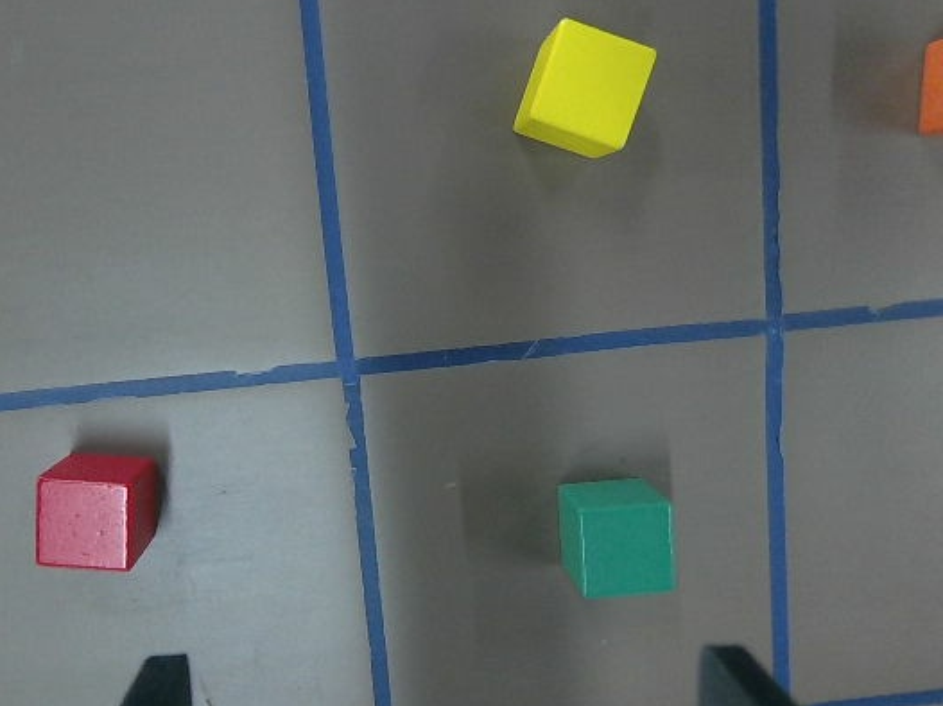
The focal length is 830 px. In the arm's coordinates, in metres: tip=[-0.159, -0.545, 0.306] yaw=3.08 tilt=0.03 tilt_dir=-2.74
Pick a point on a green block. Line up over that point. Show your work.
Green block: at (617, 529)
Spot straight below the gripper: (385, 417)
Gap right in the picture ≈ 0.118 m
Gap up in the picture ≈ -0.055 m
Picture right, in the arm's axes = (cos(yaw), sin(yaw)) = (cos(3.08), sin(3.08)) = (-0.998, 0.062)
Picture up, in the arm's axes = (-sin(yaw), cos(yaw)) = (-0.062, -0.998)
Move = gap right × picture right + gap up × picture up = 0.118 × (-0.998, 0.062) + (-0.055) × (-0.062, -0.998) = (-0.114, 0.062) m
Goal = tip + move = (-0.159, -0.545) + (-0.114, 0.062) = (-0.273, -0.483) m
Distance to move = √((-0.114)² + 0.062²) = 0.130 m
Already lined up (within 0.02 m)? 0.130 ≥ 0.02, so no
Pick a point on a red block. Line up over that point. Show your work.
Red block: at (95, 502)
Spot straight below the gripper: (385, 417)
Gap right in the picture ≈ -0.149 m
Gap up in the picture ≈ -0.032 m
Picture right, in the arm's axes = (cos(yaw), sin(yaw)) = (cos(3.08), sin(3.08)) = (-0.998, 0.062)
Picture up, in the arm's axes = (-sin(yaw), cos(yaw)) = (-0.062, -0.998)
Move = gap right × picture right + gap up × picture up = -0.149 × (-0.998, 0.062) + (-0.032) × (-0.062, -0.998) = (0.151, 0.023) m
Goal = tip + move = (-0.159, -0.545) + (0.151, 0.023) = (-0.008, -0.522) m
Distance to move = √(0.151² + 0.023²) = 0.153 m
Already lined up (within 0.02 m)? 0.153 ≥ 0.02, so no
